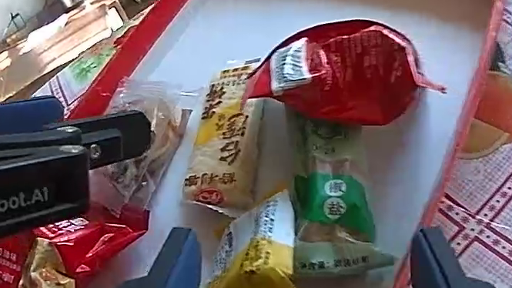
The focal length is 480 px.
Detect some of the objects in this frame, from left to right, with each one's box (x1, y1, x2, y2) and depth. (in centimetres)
1. beige snack packet: [183, 61, 263, 216]; 21.5 cm
2. red snack packet: [244, 20, 445, 126]; 19.0 cm
3. green snack packet: [286, 108, 395, 278]; 18.0 cm

